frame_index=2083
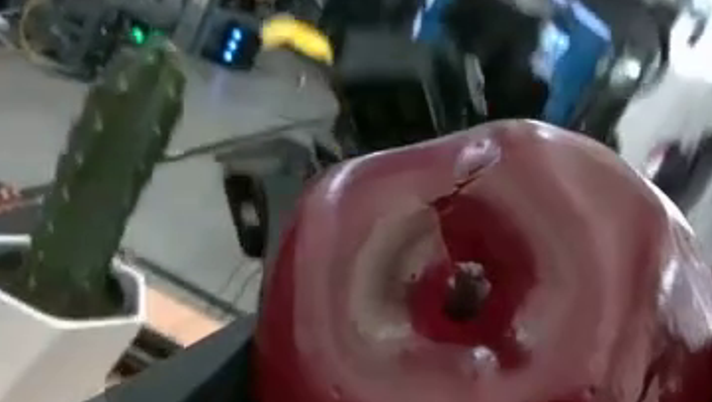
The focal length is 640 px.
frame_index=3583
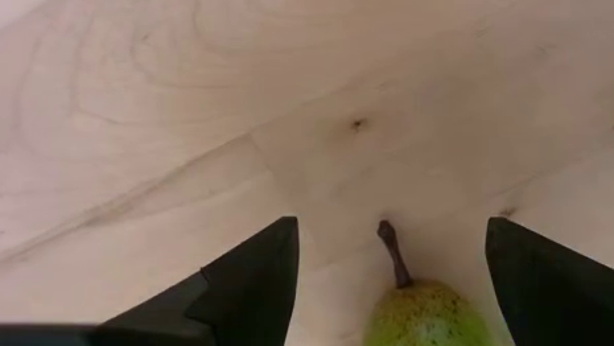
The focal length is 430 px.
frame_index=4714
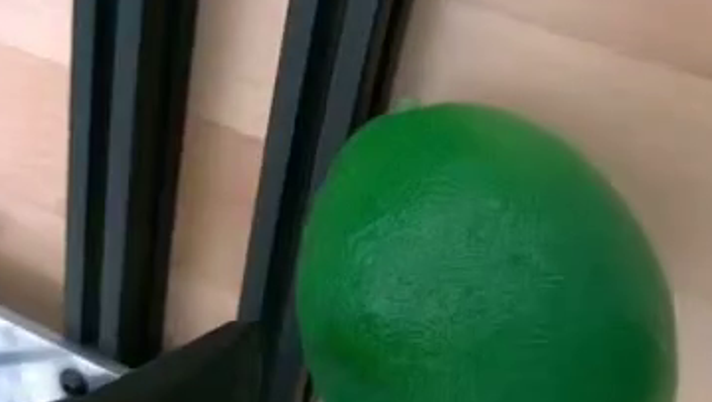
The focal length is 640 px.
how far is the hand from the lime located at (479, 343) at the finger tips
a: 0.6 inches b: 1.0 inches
a: 0.6 inches
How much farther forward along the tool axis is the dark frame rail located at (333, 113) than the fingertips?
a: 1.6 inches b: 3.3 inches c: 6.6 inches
a: 1.6 inches
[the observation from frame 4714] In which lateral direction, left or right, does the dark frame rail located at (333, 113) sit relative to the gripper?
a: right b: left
b: left
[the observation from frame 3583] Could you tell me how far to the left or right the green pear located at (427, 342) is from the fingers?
0.3 inches right
